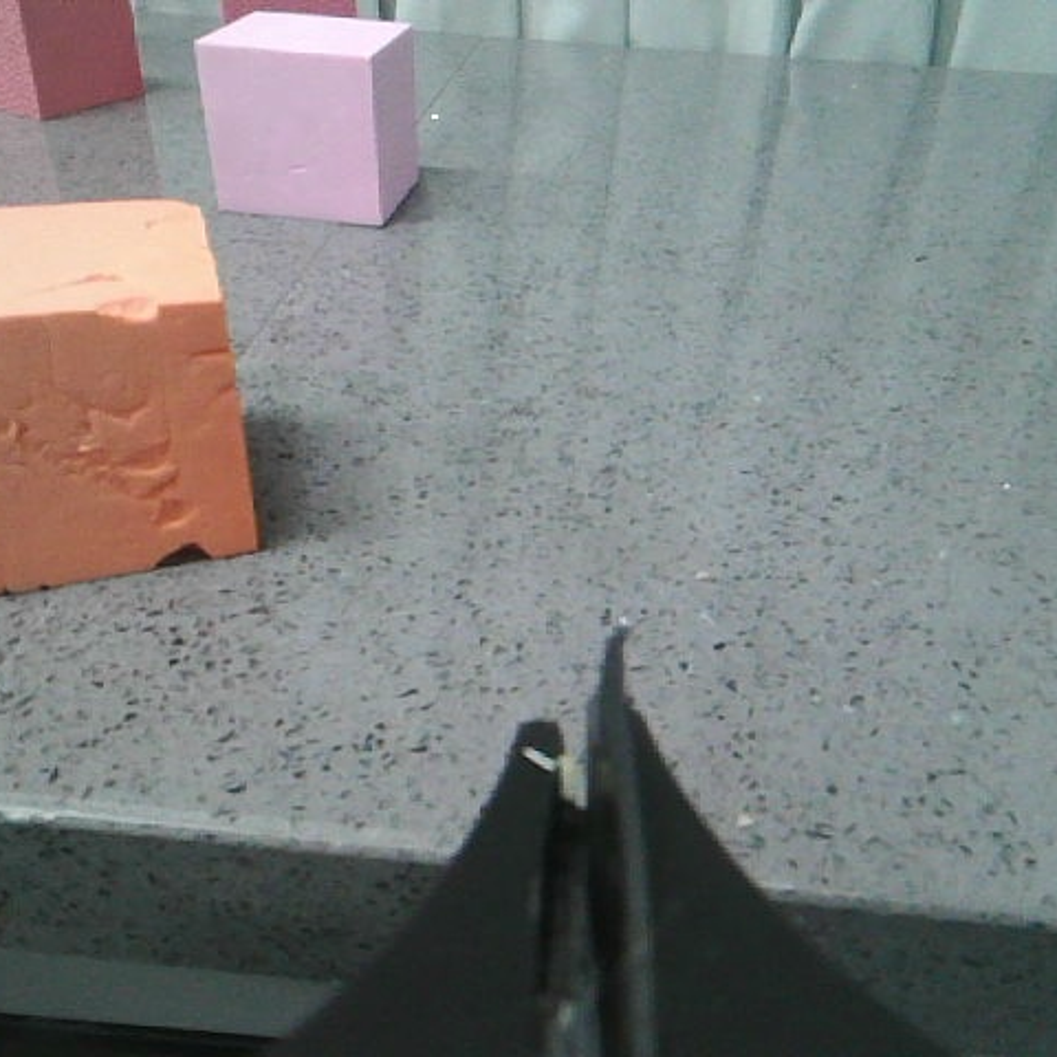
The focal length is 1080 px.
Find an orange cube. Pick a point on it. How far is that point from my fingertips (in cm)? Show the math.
Where the fingertips would meet: at (591, 800), depth ≈ 11.7 cm
Orange cube: at (58, 390), depth ≈ 20.2 cm
Ahead = object depth − fingertip depth = 20.2 − 11.7 = 8.5 cm
Right of the fingertips ≈ -9.6 cm
Down from the fingertips ≈ -5.3 cm
Distance = √(ahead² + right² + down²) = √(8.5² + (-9.6)² + (-5.3)²) = 13.9 cm
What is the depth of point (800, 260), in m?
0.397
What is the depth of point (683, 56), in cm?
68.0
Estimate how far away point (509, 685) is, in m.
0.205
